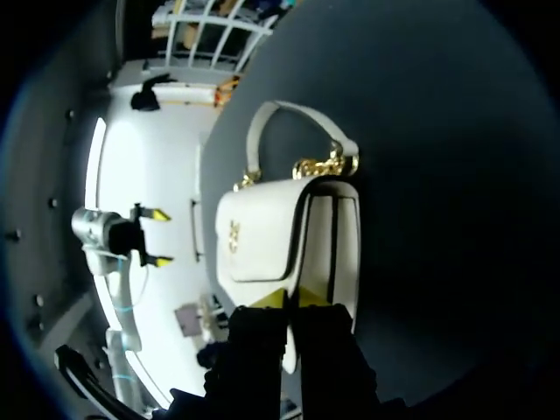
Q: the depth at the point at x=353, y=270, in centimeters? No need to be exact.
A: 12
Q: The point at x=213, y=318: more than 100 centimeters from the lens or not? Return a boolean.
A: True
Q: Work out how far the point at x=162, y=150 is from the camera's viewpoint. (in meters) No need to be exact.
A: 2.14
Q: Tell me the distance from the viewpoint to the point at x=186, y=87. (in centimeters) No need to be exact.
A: 214
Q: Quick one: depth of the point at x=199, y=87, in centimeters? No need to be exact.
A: 227
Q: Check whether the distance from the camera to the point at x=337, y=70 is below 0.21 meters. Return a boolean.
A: True
